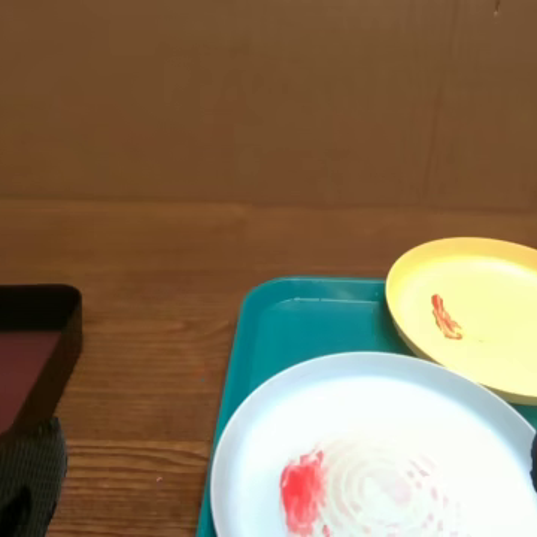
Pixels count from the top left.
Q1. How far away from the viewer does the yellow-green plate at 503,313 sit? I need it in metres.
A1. ~0.403 m

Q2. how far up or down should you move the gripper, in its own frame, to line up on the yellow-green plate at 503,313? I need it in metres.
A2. 0.138 m down

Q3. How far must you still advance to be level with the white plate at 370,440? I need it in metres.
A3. ~0.149 m

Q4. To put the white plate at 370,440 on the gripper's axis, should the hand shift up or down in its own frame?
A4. down

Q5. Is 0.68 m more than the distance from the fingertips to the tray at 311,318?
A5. yes

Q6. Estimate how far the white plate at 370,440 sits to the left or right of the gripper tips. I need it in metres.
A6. 0.043 m to the right

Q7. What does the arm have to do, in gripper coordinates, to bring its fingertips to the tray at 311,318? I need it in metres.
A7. 0.008 m to the right, then 0.143 m down, then 0.276 m forward

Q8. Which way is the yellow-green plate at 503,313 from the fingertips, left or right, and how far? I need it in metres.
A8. 0.168 m to the right

